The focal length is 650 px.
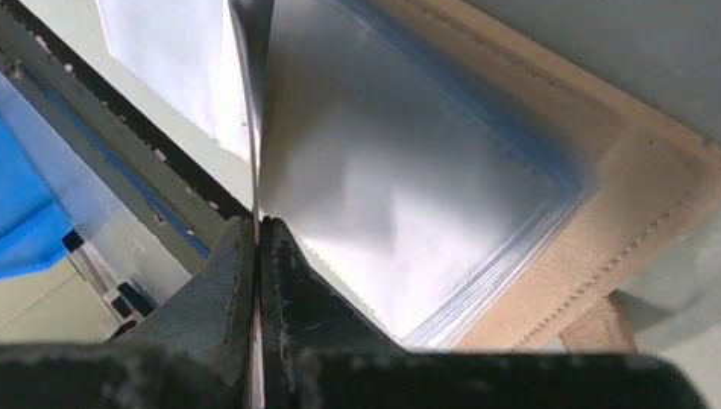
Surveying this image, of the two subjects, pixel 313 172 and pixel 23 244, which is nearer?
pixel 313 172

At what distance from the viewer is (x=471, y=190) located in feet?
0.381

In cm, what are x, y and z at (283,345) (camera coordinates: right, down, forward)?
(-0.9, 1.6, 7.7)

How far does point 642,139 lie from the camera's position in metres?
0.091

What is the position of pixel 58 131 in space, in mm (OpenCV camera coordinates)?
(-203, -48, 414)

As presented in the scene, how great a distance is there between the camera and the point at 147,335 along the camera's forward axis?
0.080 metres

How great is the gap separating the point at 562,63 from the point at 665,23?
0.015 m

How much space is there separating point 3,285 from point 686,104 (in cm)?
174.6

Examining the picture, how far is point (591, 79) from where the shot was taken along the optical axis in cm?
9.2

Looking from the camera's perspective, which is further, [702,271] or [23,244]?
[23,244]

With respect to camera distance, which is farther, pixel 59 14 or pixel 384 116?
pixel 59 14

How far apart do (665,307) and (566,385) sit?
8.7 cm

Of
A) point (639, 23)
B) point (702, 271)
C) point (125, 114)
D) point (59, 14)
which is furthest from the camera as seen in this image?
point (125, 114)

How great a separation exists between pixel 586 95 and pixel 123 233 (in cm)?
46.0

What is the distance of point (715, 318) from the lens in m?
0.108

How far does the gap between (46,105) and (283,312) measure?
0.363 m

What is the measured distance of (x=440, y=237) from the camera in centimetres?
13.0

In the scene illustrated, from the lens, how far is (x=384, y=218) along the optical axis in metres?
0.139

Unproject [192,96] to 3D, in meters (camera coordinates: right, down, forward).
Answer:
(-0.049, -0.031, 0.184)

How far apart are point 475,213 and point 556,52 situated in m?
0.034

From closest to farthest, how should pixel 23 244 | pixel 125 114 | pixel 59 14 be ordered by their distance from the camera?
pixel 59 14 → pixel 125 114 → pixel 23 244

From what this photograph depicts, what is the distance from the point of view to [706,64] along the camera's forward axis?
0.266 feet

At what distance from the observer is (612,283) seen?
0.366ft
